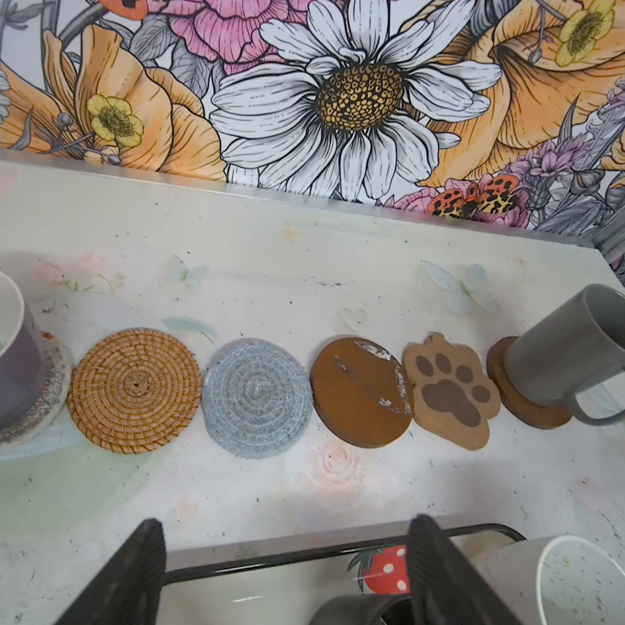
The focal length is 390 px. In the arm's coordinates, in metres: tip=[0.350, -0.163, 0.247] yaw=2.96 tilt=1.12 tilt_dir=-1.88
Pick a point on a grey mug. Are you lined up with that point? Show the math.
Grey mug: at (592, 341)
Spot straight below the gripper: (198, 601)
Error right in the image ≈ 0.330 m
Error up in the image ≈ 0.185 m
Image right, in the arm's axes = (cos(yaw), sin(yaw)) = (cos(2.96), sin(2.96)) = (-0.984, 0.181)
Image up, in the arm's axes = (-sin(yaw), cos(yaw)) = (-0.181, -0.984)
Move = error right × image right + error up × image up = 0.330 × (-0.984, 0.181) + 0.185 × (-0.181, -0.984) = (-0.358, -0.122) m
Target = tip + move = (0.350, -0.163) + (-0.358, -0.122) = (-0.008, -0.285) m
Distance to move = √((-0.358)² + (-0.122)²) = 0.378 m
Lined up (within 0.02 m)? 0.378 ≥ 0.02, so no
